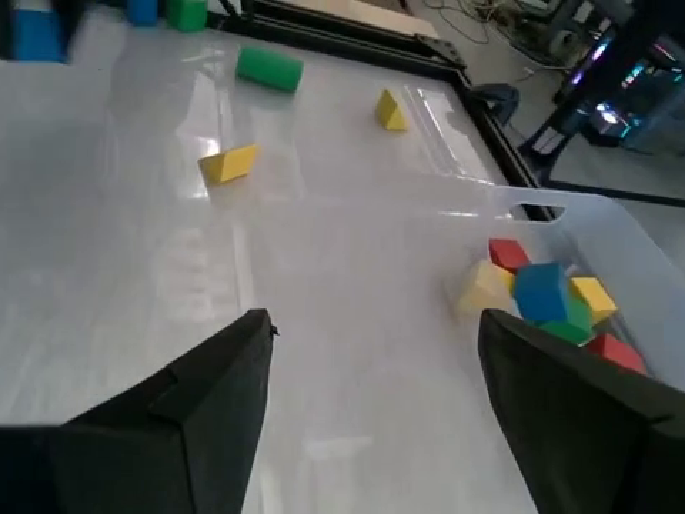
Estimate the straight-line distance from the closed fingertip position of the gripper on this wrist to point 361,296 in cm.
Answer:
22.6

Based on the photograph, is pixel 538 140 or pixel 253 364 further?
pixel 538 140

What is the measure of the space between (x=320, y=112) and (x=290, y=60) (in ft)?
0.185

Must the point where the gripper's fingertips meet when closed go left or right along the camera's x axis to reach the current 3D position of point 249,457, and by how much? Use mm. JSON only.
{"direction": "left", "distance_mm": 24}

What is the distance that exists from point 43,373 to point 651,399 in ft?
0.841

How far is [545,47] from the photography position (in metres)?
3.652

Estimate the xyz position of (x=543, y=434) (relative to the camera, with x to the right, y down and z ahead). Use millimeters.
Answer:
(34, 31, 81)

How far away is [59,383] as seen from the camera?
22.8cm

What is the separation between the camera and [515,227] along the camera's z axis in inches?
14.49

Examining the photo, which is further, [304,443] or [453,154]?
[453,154]

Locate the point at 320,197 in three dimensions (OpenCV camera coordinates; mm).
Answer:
(-19, -49, 386)

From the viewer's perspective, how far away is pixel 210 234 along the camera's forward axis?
0.322 m

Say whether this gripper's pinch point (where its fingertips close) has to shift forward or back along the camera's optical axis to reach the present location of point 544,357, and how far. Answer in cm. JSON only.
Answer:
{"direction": "back", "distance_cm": 2.9}

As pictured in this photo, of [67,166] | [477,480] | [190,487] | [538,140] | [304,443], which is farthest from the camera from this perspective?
[538,140]

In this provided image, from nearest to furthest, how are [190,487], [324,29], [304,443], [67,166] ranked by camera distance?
[190,487] → [304,443] → [67,166] → [324,29]

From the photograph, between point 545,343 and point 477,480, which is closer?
point 545,343

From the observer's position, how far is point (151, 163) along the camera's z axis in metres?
0.344

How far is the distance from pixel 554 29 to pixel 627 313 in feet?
12.952

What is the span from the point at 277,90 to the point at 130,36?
14.9 centimetres

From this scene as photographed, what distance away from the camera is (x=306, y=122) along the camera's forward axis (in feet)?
1.476

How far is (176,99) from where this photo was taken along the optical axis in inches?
15.86

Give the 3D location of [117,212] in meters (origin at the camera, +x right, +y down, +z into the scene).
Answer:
(-0.151, -0.030, 0.306)

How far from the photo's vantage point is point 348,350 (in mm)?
302

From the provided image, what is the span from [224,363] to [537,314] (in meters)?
0.301

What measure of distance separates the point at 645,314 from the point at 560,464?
34.9 cm

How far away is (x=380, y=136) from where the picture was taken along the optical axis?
478 mm

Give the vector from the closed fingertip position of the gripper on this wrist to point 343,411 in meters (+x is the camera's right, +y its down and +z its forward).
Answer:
(-0.006, 0.073, 0.165)
